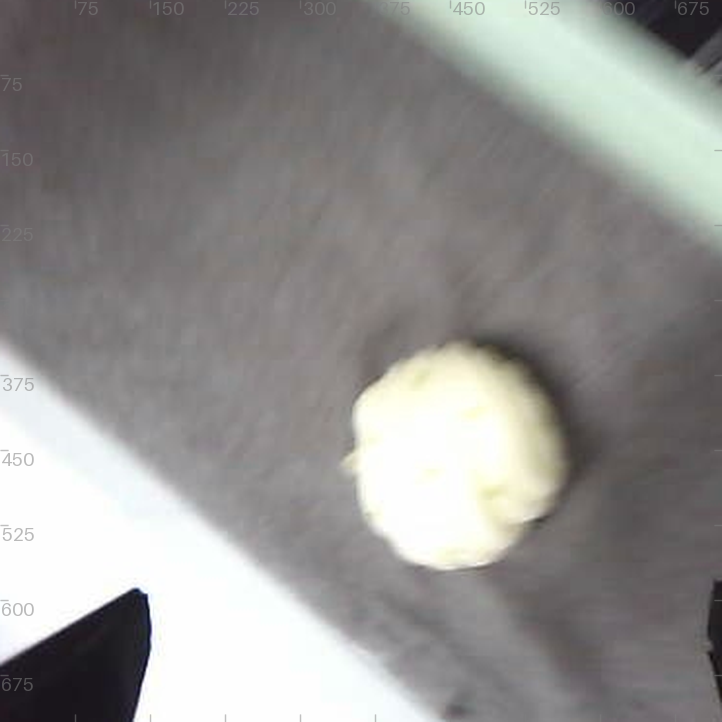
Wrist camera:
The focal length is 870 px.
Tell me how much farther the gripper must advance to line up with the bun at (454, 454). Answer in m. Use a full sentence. The forward distance from the fingertips along the gripper's axis to the bun at (454, 454) is 0.086 m.
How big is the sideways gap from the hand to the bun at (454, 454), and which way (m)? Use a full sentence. Centering the tool tip on the bun at (454, 454) calls for a sideways translation of 0.005 m to the right.
